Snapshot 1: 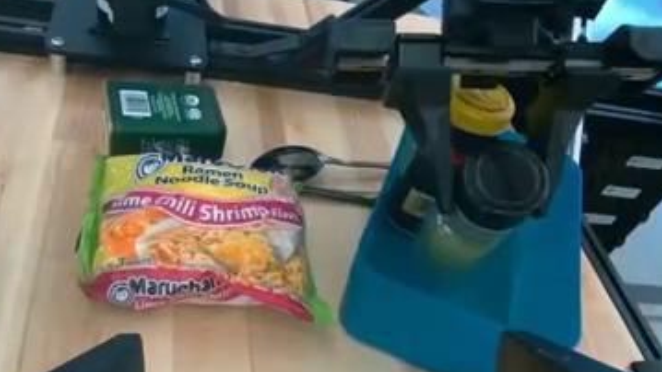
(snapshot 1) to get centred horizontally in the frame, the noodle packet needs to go right.
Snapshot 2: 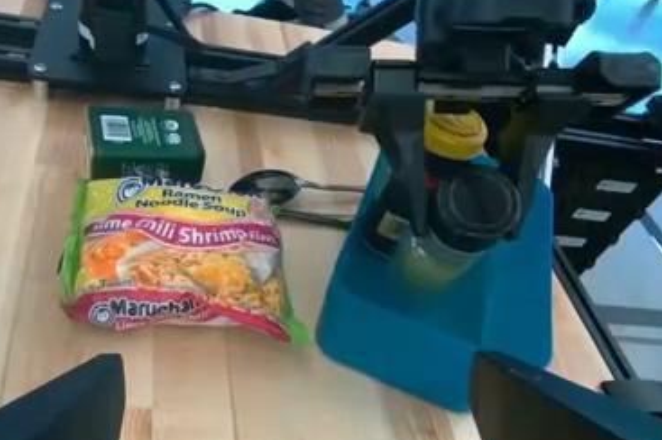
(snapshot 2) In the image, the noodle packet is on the left.
